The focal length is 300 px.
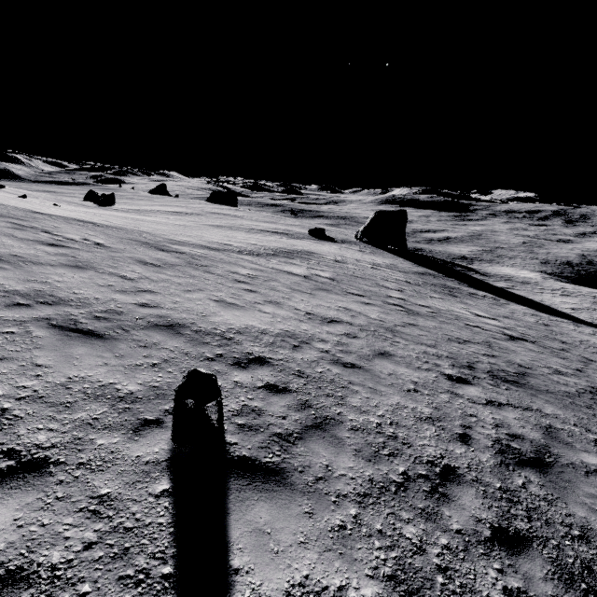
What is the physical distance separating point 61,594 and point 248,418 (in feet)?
9.28

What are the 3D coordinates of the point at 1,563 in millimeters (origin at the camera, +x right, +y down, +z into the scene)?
(-2510, 2242, 2521)

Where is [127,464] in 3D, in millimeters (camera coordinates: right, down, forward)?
(-2099, 2030, 3660)

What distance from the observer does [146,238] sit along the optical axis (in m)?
15.5

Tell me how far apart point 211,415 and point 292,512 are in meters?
1.91

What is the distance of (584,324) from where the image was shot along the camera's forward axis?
23984 millimetres

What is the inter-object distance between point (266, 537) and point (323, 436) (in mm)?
1970

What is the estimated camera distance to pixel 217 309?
28.6 feet

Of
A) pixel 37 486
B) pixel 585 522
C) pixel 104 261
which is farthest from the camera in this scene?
pixel 104 261

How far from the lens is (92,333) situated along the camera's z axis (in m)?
5.89

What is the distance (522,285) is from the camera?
35375 mm

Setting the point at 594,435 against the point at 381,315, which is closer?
the point at 594,435

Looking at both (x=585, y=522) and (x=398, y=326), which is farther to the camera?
(x=398, y=326)

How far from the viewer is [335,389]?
648 cm

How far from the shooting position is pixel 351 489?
14.1 ft

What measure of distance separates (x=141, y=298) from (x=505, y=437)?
366 inches

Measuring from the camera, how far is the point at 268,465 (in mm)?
4242

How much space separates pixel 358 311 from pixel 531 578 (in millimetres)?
8987

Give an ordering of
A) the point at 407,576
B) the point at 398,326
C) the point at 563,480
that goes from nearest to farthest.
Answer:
the point at 407,576 < the point at 563,480 < the point at 398,326

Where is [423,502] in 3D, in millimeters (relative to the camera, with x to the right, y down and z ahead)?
(1843, 3017, 4418)

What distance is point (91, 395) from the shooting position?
4.46 meters

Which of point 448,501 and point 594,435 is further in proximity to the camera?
point 594,435

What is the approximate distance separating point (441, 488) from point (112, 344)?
6316 millimetres
